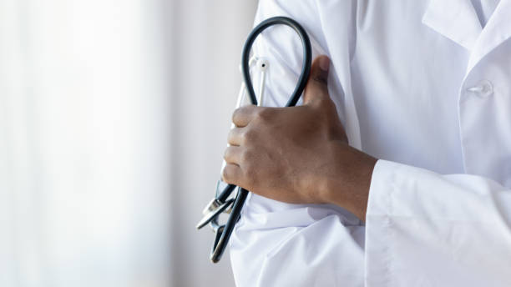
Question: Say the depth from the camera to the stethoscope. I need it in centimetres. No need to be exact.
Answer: 74

